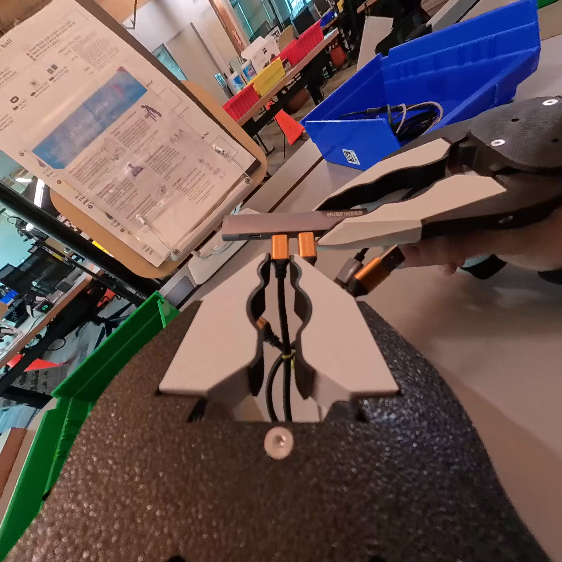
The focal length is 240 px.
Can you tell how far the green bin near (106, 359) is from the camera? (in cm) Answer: Measured from the camera, the green bin near (106, 359) is 36.5 centimeters away.
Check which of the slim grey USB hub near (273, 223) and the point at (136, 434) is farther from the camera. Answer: Of the slim grey USB hub near (273, 223) and the point at (136, 434), the camera is farther from the slim grey USB hub near (273, 223).
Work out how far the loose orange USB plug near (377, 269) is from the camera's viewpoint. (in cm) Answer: The loose orange USB plug near (377, 269) sits 13.7 centimeters from the camera.
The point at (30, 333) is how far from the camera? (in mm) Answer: Along the camera's viewing axis, the point at (30, 333) is 1373 millimeters out.
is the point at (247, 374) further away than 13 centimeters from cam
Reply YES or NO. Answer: NO
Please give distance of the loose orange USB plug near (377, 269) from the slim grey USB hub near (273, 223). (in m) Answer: The Euclidean distance from the loose orange USB plug near (377, 269) to the slim grey USB hub near (273, 223) measures 0.076 meters.
